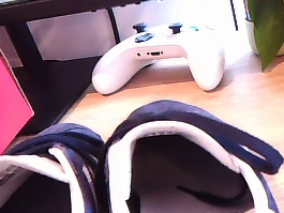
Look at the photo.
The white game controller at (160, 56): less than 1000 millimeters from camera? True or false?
true
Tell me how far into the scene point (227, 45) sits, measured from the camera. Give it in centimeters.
59.2
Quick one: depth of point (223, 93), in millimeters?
486
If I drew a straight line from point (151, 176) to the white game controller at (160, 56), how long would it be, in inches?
10.6
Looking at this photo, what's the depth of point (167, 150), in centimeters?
27.8
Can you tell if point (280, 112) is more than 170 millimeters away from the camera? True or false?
true
